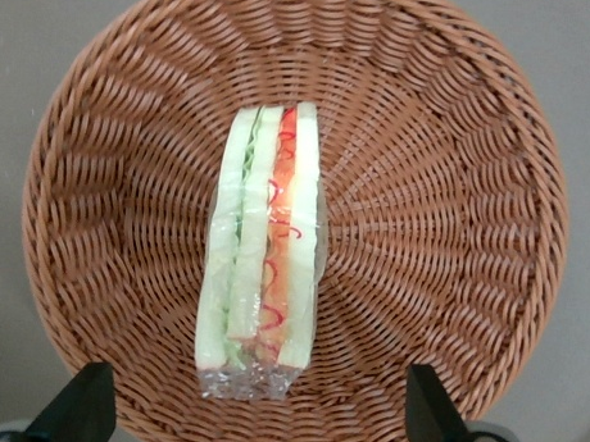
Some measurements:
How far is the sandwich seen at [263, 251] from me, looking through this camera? Approx. 8.8 in
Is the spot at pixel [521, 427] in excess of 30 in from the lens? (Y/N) N
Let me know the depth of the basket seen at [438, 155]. Approx. 11.8 in
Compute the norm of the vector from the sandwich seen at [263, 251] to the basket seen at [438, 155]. Approx. 5.4 in
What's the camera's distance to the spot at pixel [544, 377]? Approx. 13.3 in
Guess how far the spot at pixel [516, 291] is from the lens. Approx. 11.0 in
